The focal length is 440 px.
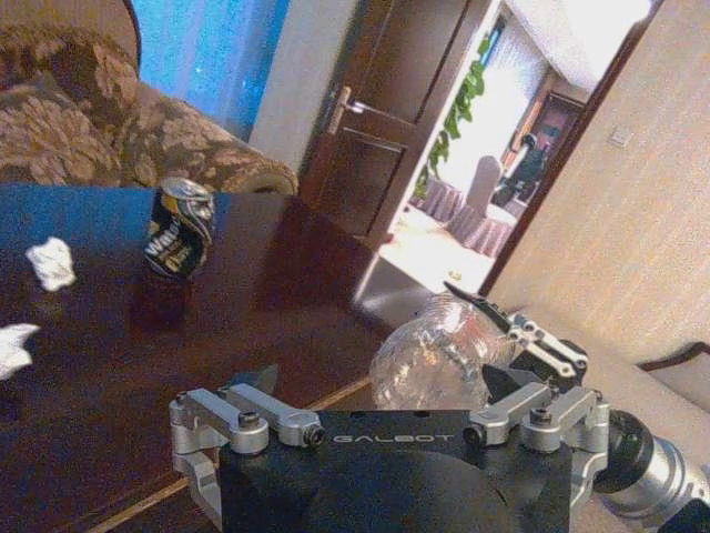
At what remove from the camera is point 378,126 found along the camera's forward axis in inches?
94.98

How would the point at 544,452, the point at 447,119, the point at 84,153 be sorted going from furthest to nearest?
the point at 447,119, the point at 84,153, the point at 544,452

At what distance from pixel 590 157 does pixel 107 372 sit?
235.9cm

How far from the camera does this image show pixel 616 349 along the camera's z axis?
216.1 cm

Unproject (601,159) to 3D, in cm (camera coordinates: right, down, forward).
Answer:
(120.4, -55.5, 213.5)

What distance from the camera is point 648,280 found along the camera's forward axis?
2059mm

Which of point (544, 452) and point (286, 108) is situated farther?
point (286, 108)

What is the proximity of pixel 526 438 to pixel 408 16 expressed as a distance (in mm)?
2397

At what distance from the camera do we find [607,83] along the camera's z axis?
6.873ft

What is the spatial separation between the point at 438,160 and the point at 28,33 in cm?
288.6

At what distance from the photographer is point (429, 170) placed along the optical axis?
3924 mm

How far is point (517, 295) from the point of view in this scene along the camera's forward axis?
243.3cm

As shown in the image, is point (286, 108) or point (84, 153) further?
point (286, 108)

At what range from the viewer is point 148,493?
0.930 feet

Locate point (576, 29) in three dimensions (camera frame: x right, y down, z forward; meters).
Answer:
(2.185, -2.418, 4.317)

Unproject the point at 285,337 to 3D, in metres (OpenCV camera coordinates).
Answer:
(-0.079, 0.072, 0.489)

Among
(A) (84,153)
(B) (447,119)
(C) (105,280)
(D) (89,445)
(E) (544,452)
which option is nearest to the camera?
(E) (544,452)

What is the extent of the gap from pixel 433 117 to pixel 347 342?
238.7cm

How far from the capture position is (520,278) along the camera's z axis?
95.19 inches

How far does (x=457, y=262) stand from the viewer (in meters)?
3.81

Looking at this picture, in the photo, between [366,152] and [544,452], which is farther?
[366,152]

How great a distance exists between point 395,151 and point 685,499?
245.8cm

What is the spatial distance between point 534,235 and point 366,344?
2.06 metres
